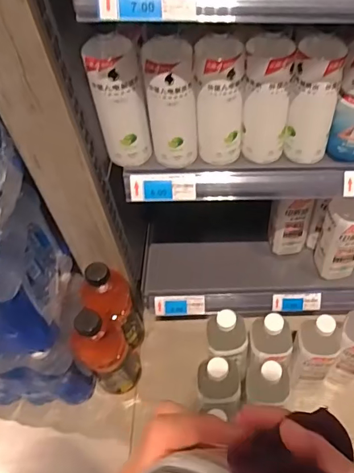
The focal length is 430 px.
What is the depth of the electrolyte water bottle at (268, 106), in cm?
60.8
